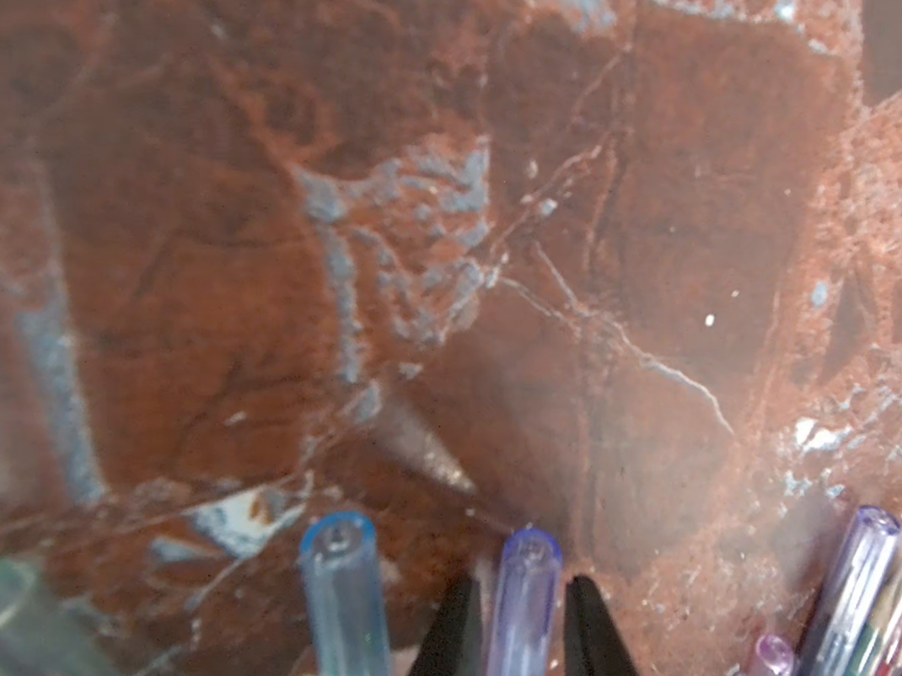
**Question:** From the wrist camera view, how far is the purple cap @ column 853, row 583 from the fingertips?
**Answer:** approx 3.9 in

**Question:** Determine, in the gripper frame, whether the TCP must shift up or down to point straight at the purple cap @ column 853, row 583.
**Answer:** down

